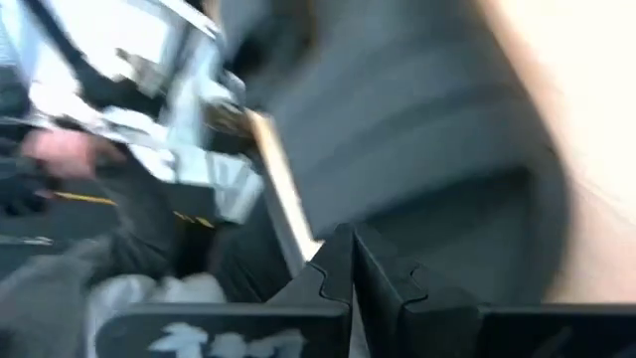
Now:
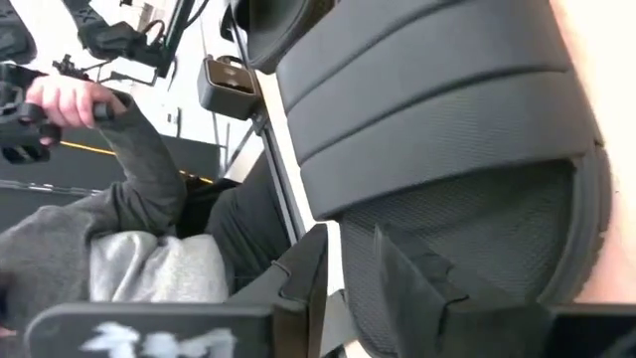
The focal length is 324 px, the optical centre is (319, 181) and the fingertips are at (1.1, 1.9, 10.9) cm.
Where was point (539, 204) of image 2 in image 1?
[507, 219]
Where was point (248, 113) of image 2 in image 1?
[245, 152]
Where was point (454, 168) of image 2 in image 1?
[433, 176]
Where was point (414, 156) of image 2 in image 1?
[398, 168]
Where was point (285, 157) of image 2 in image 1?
[282, 190]
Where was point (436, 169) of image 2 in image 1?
[418, 178]
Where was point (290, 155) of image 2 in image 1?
[287, 188]
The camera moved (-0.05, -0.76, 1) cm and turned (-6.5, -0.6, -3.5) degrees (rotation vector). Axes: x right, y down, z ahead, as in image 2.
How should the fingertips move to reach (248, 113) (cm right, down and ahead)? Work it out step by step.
Same point in image 1: (245, 152)
Lens distortion: small
Without the rotation = (245, 152) rotated by (6.5, 0.6, 3.5) degrees = (250, 110)
Disparity in y = 110 - 113 = -3 px, too small to triangulate
Depth by eye ≈ 30.0 cm
Right of the camera = (x - centre x) · depth / focal length = (248 - 319) · 30.0 / 324 = -6.6 cm
Down from the camera = (y - centre y) · depth / focal length = (113 - 181) · 30.0 / 324 = -6.3 cm
Offset = (right, down, depth) - fingertips = (-6.6, -6.3, 30.0) - (1.1, 1.9, 10.9) = (-7.7, -8.2, 19.1) cm
Between the fingers? no
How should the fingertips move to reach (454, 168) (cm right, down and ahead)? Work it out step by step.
Same point in image 1: (433, 176)
Lens distortion: small
Without the rotation = (433, 176) rotated by (6.5, 0.6, 3.5) degrees = (439, 146)
Disparity in y = 146 - 168 = -22 px
Pixels from centre = 146 - 181 = -35 px
Depth = (focal length · move down - pixels from centre · move ahead) / disparity = (324 · (-0.76) - (-35) · 1) / (-22) = (-246.24 - (-35)) / (-22) = -211.24 / (-22) = 9.6 cm
Right of the camera = (x - centre x) · depth / focal length = (454 - 319) · 9.6 / 324 = 4.0 cm
Down from the camera = (y - centre y) · depth / focal length = (168 - 181) · 9.6 / 324 = -0.4 cm
Offset = (right, down, depth) - fingertips = (4.0, -0.4, 9.6) - (1.1, 1.9, 10.9) = (2.9, -2.3, -1.3) cm
Between the fingers? no
